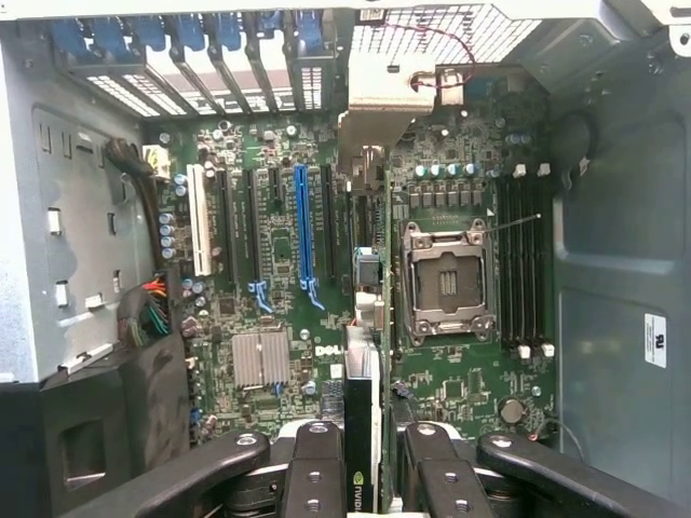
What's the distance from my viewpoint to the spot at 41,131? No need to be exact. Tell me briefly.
8 in, roughly.

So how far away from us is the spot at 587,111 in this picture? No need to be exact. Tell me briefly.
Estimated at 12 in.

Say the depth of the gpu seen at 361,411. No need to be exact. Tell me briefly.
Roughly 5 in.

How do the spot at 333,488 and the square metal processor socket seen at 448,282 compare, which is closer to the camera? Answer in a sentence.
The closer one is the spot at 333,488.

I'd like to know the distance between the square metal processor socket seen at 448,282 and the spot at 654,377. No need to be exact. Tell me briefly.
Around 6 in, point to point.

